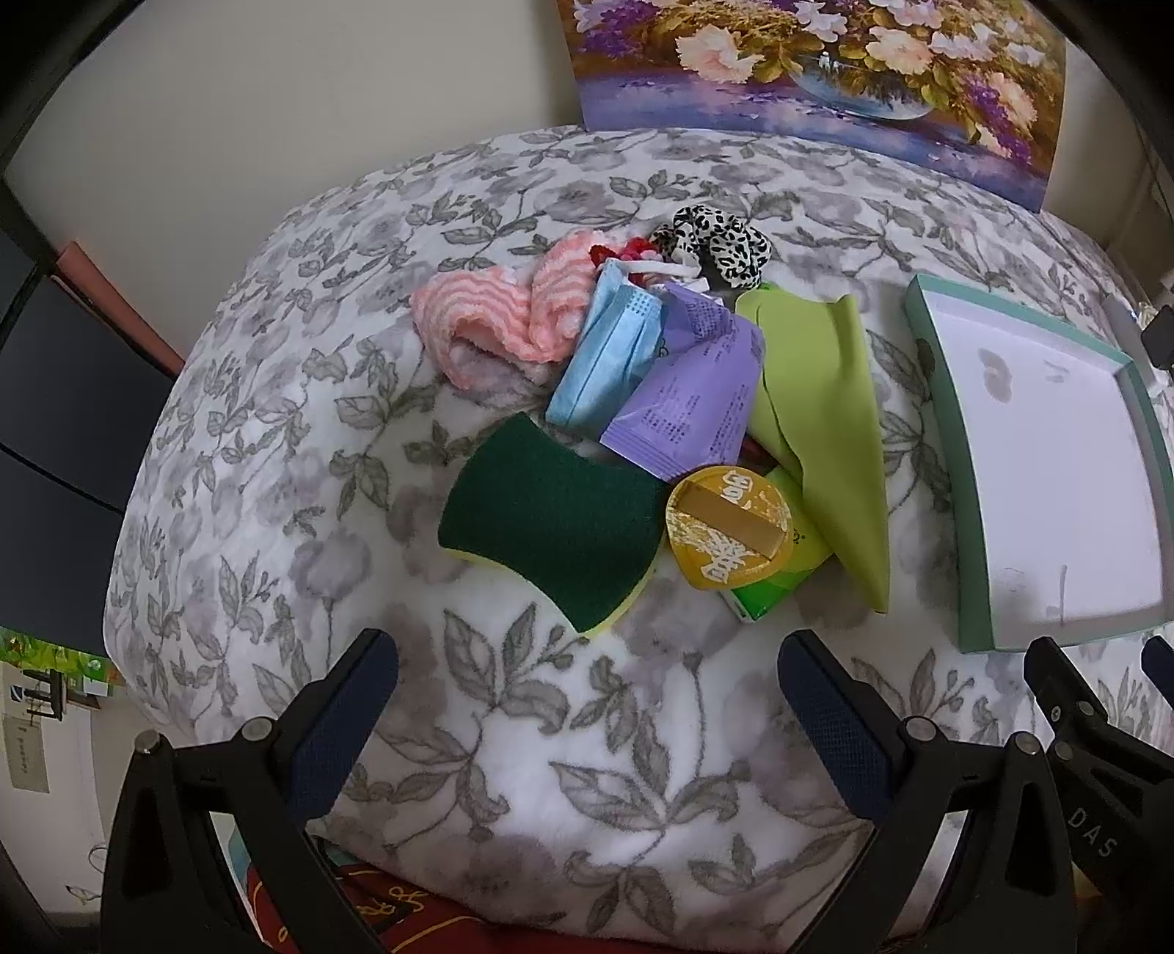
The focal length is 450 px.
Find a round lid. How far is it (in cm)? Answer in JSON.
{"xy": [731, 536], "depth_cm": 16.0}
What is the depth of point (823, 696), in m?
0.08
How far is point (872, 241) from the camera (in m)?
0.25
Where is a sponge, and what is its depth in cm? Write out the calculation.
Location: (551, 522)
Edges: (522, 578), (593, 458)
Apparent size = sqrt((593 - 522)**2 + (578 - 458)**2) = 139 px
Real size ~ 5.9 cm
Depth = focal length * real size / apparent size = 450 * 5.9 / 139 = 19.1 cm
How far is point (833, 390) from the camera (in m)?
0.19
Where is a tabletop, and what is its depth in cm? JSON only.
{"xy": [243, 470], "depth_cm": 28.4}
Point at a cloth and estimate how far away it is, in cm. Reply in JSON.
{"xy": [830, 412], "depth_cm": 19.1}
